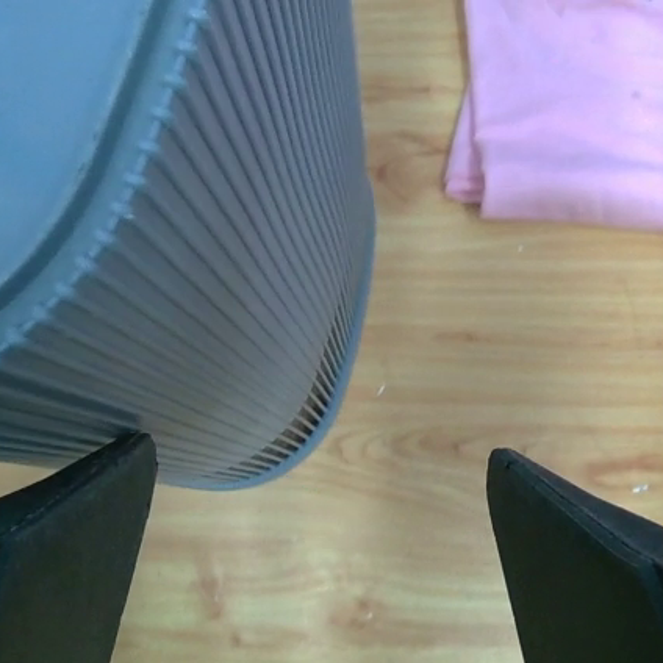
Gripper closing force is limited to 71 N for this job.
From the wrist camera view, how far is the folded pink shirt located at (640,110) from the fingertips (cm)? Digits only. 34.3
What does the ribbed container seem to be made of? Probably plastic
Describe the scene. A ribbed blue-grey container stands at the upper left on a light brown wood-grain surface. A folded pink cloth lies at the upper right. Two dark gripper fingers reach in from the bottom corners.
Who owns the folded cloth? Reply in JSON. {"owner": null, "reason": "The photo can't show who owns the cloth."}
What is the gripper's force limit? The gripper's closing force is limited to 71 N.
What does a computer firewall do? A firewall monitors network traffic and blocks connections that break its rules.
